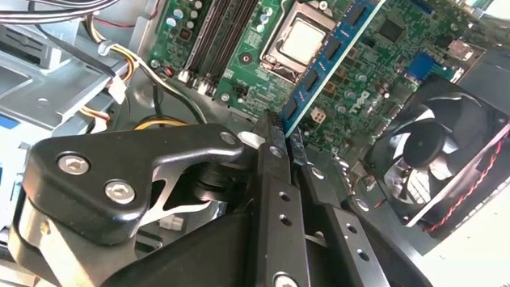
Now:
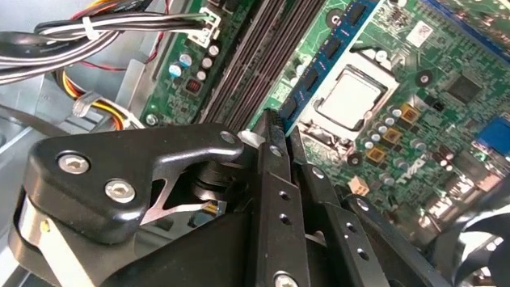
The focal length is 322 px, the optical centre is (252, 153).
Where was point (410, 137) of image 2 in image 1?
[355, 72]
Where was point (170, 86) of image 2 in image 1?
[168, 36]
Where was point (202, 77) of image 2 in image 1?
[191, 26]
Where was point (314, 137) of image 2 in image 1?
[279, 74]
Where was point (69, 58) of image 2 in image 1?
[97, 5]
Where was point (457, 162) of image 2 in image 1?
[395, 93]
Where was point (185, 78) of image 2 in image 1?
[178, 28]
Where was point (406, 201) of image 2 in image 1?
[359, 129]
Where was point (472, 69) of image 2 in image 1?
[394, 14]
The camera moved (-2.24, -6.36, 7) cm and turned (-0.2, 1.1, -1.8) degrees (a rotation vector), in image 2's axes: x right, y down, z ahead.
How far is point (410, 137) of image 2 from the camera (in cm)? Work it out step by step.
Same point in image 1: (355, 72)
Lens distortion: small
Without the rotation = (355, 72) rotated by (0.2, -1.1, 1.8) degrees = (351, 74)
Parallax in y = 74 - 137 = -63 px
Pixels from centre = 74 - 153 = -79 px
Depth = (focal length * move down - pixels from centre * move ahead) / parallax = (322 * (-6.36) - (-79) * 7) / (-63) = (-2047.92 - (-553)) / (-63) = -1494.92 / (-63) = 23.7 cm
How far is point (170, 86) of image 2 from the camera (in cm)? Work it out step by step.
Same point in image 1: (168, 36)
Lens distortion: small
Without the rotation = (168, 36) rotated by (0.2, -1.1, 1.8) degrees = (165, 31)
Parallax in y = 31 - 86 = -55 px
Pixels from centre = 31 - 153 = -122 px
Depth = (focal length * move down - pixels from centre * move ahead) / parallax = (322 * (-6.36) - (-122) * 7) / (-55) = (-2047.92 - (-854)) / (-55) = -1193.92 / (-55) = 21.7 cm
